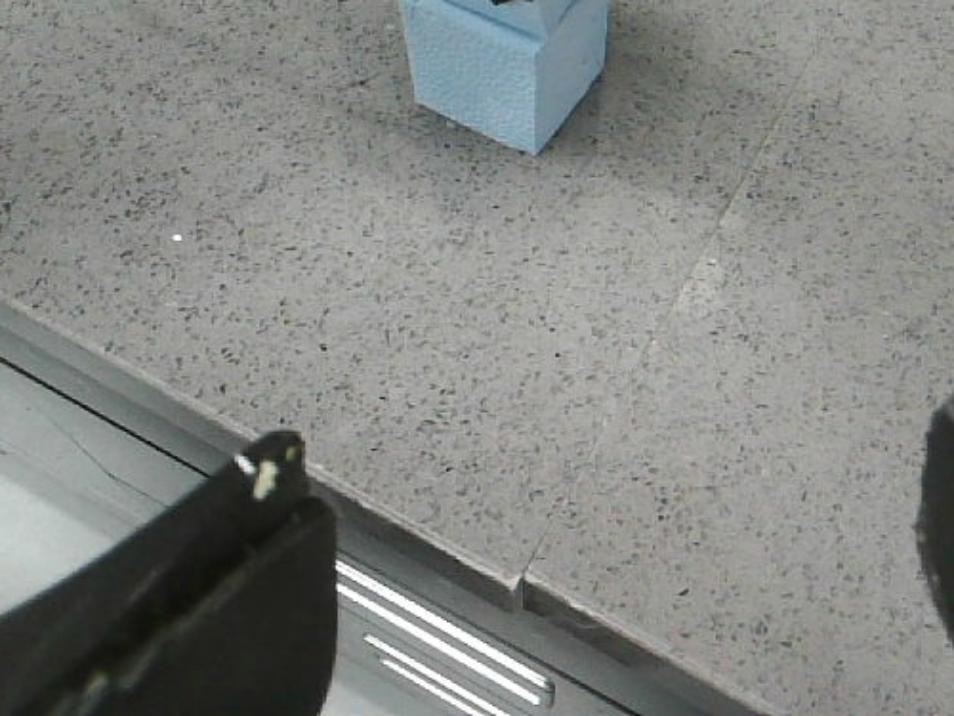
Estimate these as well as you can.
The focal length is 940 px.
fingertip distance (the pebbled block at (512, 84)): 26.1 centimeters.
